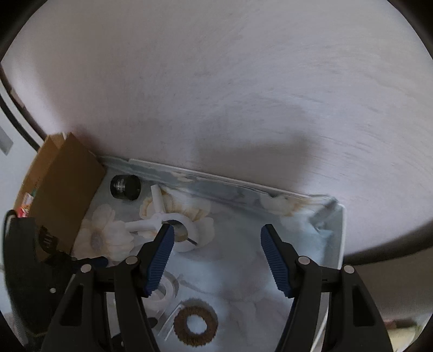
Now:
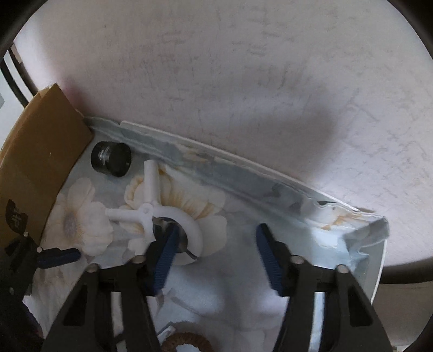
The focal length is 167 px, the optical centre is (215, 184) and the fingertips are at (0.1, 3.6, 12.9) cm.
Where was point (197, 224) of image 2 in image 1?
[194, 224]
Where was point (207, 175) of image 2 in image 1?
[195, 190]
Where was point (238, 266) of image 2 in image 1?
[225, 251]
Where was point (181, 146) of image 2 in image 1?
[174, 173]
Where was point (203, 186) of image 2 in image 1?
[194, 198]
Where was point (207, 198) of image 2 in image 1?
[198, 206]
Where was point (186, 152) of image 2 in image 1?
[178, 176]
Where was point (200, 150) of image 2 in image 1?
[187, 174]
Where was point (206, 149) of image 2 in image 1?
[191, 173]
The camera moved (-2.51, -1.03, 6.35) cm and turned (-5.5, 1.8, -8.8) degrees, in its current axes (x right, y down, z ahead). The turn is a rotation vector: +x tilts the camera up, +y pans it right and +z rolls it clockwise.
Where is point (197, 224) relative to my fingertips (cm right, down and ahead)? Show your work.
Same point in image 1: (194, 224)
Lens distortion: small
Without the rotation = (194, 224) rotated by (5.5, -1.8, 8.8) degrees = (184, 204)
Parallax in y = 204 - 224 = -20 px
Pixels from centre = 204 - 184 = 20 px
Depth = (focal length * move down - pixels from centre * move ahead) / parallax = (167 * (-1.03) - 20 * 6.35) / (-20) = (-172.01 - 127) / (-20) = -299.01 / (-20) = 15.0 cm
Right of the camera = (x - centre x) * depth / focal length = (197 - 215) * 15.0 / 167 = -1.6 cm
Down from the camera = (y - centre y) * depth / focal length = (224 - 184) * 15.0 / 167 = 3.6 cm
Offset = (right, down, depth) - fingertips = (-1.6, 3.6, 15.0) - (0.1, 3.6, 12.9) = (-1.7, 0.0, 2.1) cm
Is that point where the fingertips would close? no
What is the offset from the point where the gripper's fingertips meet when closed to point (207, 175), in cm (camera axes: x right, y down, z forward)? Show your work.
Same point in image 1: (195, 190)
Lens distortion: small
Without the rotation = (195, 190) rotated by (5.5, -1.8, 8.8) degrees = (190, 170)
Parallax in x = 190 - 207 = -17 px
Pixels from centre = 190 - 215 = -25 px
Depth = (focal length * move right - pixels from centre * move ahead) / parallax = (167 * (-2.51) - (-25) * 6.35) / (-17) = (-419.17 - (-158.75)) / (-17) = -260.42 / (-17) = 15.3 cm
Right of the camera = (x - centre x) * depth / focal length = (207 - 215) * 15.3 / 167 = -0.7 cm
Down from the camera = (y - centre y) * depth / focal length = (175 - 184) * 15.3 / 167 = -0.8 cm
Offset = (right, down, depth) - fingertips = (-0.7, -0.8, 15.3) - (0.1, 3.6, 12.9) = (-0.8, -4.4, 2.4) cm
Is that point where the fingertips would close? no
